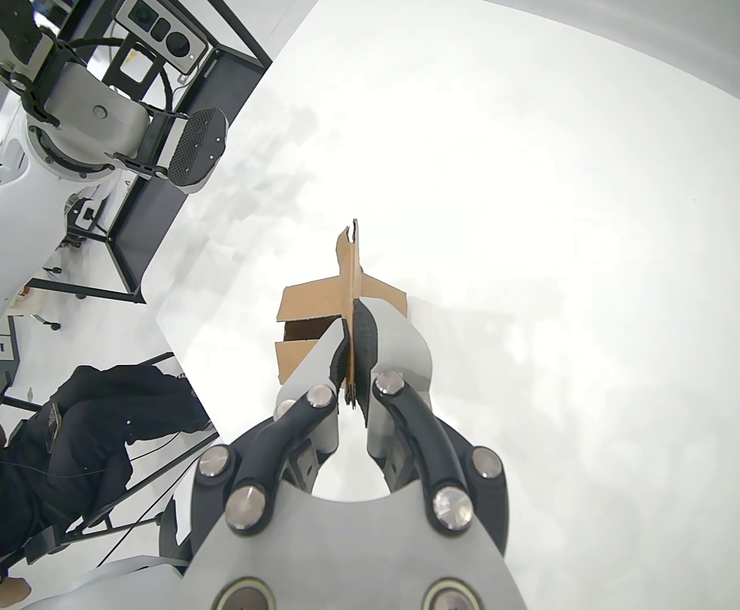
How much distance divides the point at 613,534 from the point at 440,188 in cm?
32.7

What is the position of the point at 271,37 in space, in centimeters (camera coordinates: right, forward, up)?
(-46.5, 134.7, 137.4)

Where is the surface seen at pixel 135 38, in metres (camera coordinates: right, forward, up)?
(-0.183, 0.202, 0.215)

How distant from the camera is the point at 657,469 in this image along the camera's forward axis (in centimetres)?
18.5

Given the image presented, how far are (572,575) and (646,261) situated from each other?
0.828 ft

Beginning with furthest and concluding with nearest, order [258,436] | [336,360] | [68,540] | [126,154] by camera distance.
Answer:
[68,540] > [126,154] > [336,360] > [258,436]

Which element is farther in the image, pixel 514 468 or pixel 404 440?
pixel 514 468

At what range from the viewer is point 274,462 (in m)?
0.065

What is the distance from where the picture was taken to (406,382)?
8.4 cm

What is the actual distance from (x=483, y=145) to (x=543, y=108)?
0.208 ft

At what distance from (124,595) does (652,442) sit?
617 mm

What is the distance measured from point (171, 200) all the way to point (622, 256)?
1.063m

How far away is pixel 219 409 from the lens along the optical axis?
1.208 feet

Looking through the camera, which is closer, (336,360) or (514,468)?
(336,360)

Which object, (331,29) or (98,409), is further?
(98,409)

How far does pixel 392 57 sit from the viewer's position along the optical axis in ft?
1.095

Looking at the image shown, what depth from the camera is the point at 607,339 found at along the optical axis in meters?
0.211

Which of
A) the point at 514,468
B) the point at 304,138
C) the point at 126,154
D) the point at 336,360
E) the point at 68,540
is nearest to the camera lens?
the point at 336,360

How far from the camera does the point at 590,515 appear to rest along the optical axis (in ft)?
0.652

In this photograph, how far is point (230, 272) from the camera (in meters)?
0.396

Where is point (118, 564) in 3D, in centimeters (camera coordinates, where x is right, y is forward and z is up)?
(-37.5, 39.0, -40.4)

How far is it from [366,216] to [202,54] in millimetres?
207

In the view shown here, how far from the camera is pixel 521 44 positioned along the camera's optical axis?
0.878 feet
